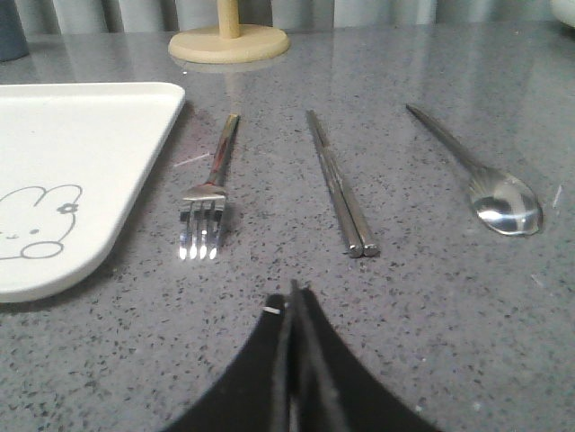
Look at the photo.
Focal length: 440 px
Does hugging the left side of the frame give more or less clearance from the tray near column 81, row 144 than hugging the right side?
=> Less
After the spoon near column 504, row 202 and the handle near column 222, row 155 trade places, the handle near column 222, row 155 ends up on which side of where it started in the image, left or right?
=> Right
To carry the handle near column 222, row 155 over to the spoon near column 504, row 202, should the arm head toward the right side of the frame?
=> Yes
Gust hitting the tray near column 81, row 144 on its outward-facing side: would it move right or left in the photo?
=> Right
